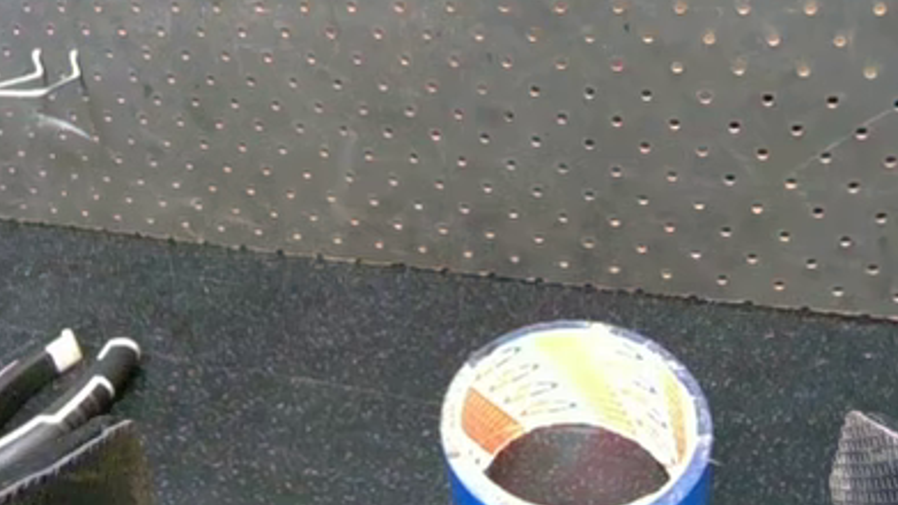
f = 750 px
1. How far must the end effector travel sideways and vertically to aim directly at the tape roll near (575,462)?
0.030 metres right; 0.156 metres down
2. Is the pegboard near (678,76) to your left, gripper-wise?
no
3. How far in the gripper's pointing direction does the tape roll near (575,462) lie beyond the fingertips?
~0.136 metres
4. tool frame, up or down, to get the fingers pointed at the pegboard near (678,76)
down
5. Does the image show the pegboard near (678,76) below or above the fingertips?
above
